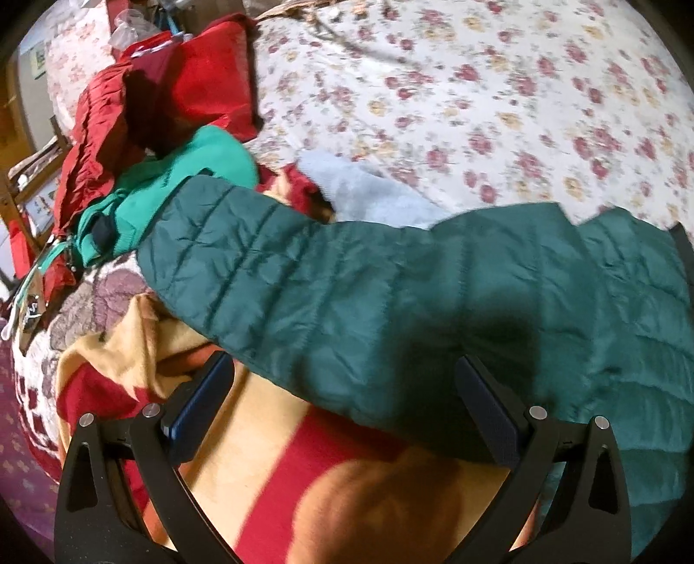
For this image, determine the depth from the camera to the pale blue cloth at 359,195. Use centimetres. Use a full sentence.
The distance from the camera to the pale blue cloth at 359,195 is 25.3 cm.
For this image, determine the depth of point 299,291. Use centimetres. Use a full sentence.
The distance from the camera to point 299,291 is 20.1 cm.
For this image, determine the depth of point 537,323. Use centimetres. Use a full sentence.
The distance from the camera to point 537,323 is 11.3 cm.
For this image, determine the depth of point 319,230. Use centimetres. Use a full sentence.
The distance from the camera to point 319,230 is 24.0 cm.
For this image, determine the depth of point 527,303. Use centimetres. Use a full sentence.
The distance from the camera to point 527,303 is 11.9 cm.
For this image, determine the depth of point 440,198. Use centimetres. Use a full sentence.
The distance from the camera to point 440,198 is 27.9 cm.
